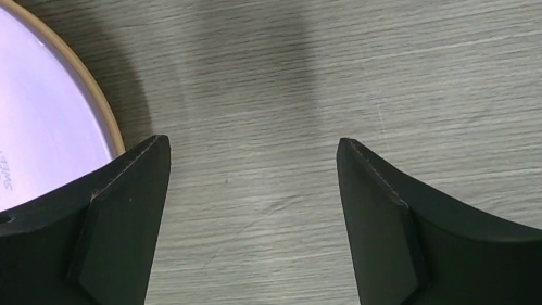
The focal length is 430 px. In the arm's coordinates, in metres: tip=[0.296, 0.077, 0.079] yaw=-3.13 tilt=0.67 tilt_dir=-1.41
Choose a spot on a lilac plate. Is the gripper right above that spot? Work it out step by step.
Lilac plate: at (12, 122)
Going straight down, the gripper lands at: (268, 105)
Offset right in the image ≈ -0.125 m
Offset up in the image ≈ -0.009 m
Image right, in the arm's axes = (cos(yaw), sin(yaw)) = (cos(-3.13), sin(-3.13)) = (-1.000, -0.012)
Image up, in the arm's axes = (-sin(yaw), cos(yaw)) = (0.012, -1.000)
Move = offset right × image right + offset up × image up = -0.125 × (-1.000, -0.012) + (-0.009) × (0.012, -1.000) = (0.125, 0.010) m
New position = tip + move = (0.296, 0.077) + (0.125, 0.010) = (0.421, 0.087) m
Length of the move = √(0.125² + 0.010²) = 0.125 m
Lined up (within 0.02 m)? 0.125 ≥ 0.02, so no
